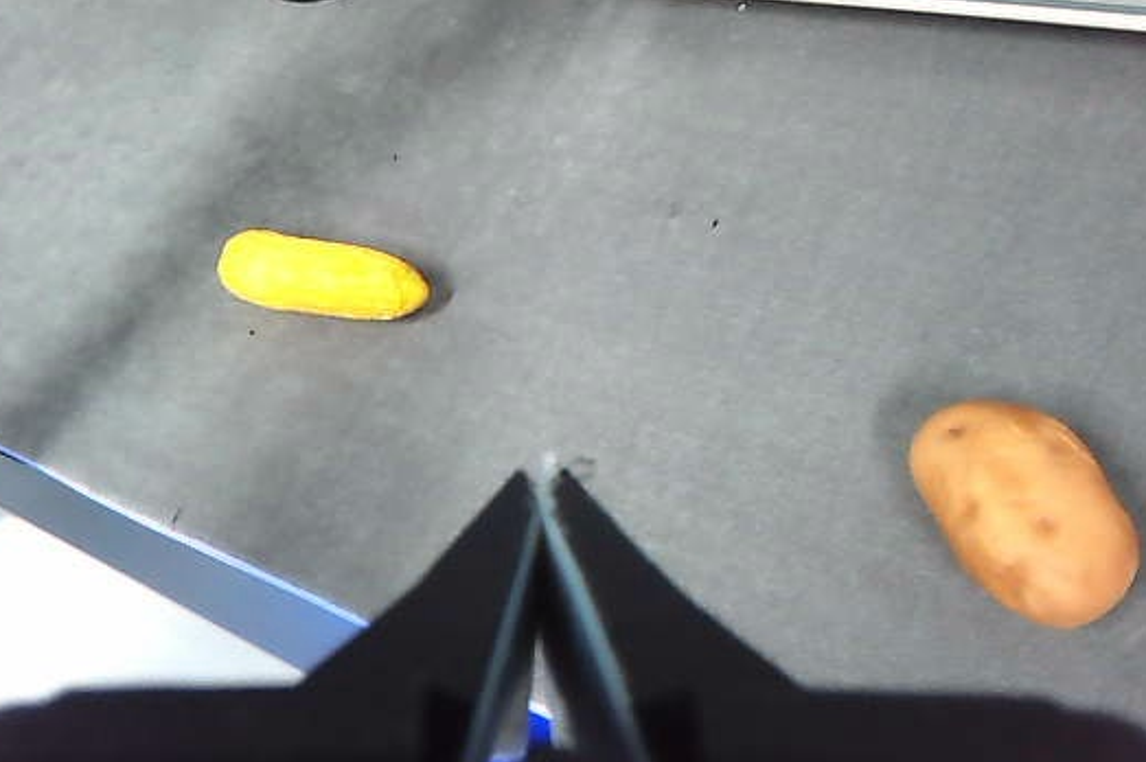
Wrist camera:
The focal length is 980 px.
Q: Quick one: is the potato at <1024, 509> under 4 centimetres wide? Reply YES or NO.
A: NO.
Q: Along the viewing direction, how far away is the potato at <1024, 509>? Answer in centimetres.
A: The camera is 35.6 centimetres from the potato at <1024, 509>.
